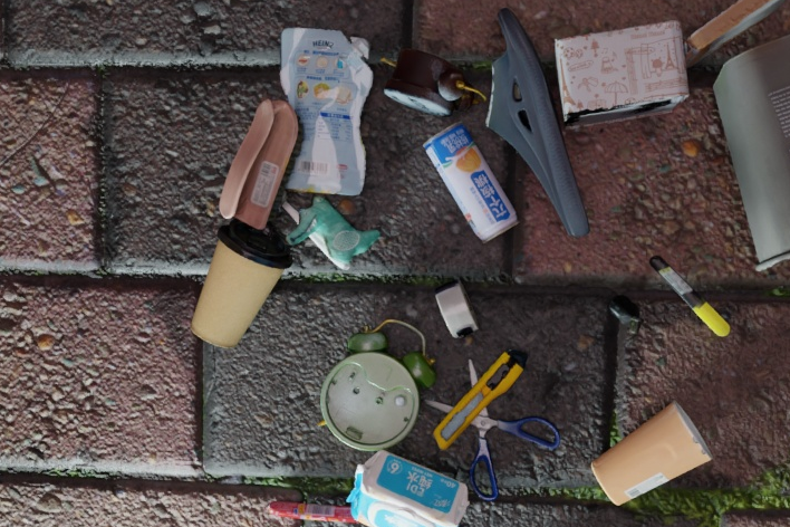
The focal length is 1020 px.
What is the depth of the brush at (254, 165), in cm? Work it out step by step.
Edges: (282, 100), (239, 220)
Physical span across the view ≈ 14.5 cm
Span in pixels = sqrt((282 - 239)^2 + (220 - 100)^2) = 127 px
Distance = focal length * physical span / span in pixels = 1020 * 14.5 / 127 = 116.5 cm
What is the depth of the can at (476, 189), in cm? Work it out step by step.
Edges: (441, 131), (501, 234)
Physical span across the view ≈ 13.7 cm
Span in pixels = sqrt((501 - 441)^2 + (234 - 131)^2) = 119 px
Distance = focal length * physical span / span in pixels = 1020 * 13.7 / 119 = 117.4 cm
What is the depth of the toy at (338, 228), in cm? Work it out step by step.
Edges: (299, 210), (366, 251)
Physical span across the view ≈ 9.3 cm
Span in pixels = sqrt((366 - 299)^2 + (251 - 210)^2) = 79 px
Distance = focal length * physical span / span in pixels = 1020 * 9.3 / 79 = 120.1 cm
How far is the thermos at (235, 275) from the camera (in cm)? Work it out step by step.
Edges: (260, 228), (224, 348)
Physical span across the view ≈ 14.5 cm
Span in pixels = sqrt((260 - 224)^2 + (348 - 228)^2) = 125 px
Distance = focal length * physical span / span in pixels = 1020 * 14.5 / 125 = 118.3 cm
